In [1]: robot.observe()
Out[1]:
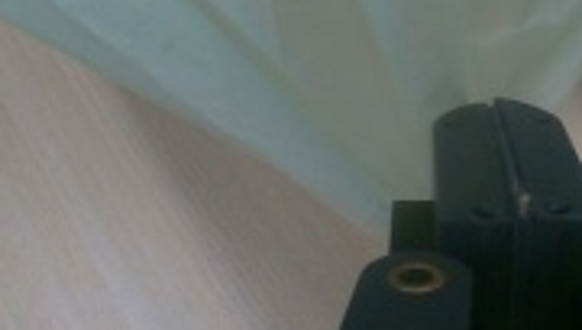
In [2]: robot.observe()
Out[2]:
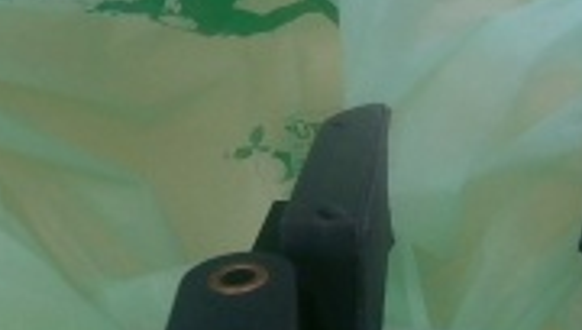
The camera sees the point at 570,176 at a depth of 116 mm.
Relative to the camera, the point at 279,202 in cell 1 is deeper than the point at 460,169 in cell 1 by 136 mm.
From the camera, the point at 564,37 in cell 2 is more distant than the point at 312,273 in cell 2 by 32 mm.
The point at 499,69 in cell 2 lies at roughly 116 mm from the camera.
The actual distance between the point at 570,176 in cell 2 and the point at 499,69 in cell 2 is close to 22 mm.
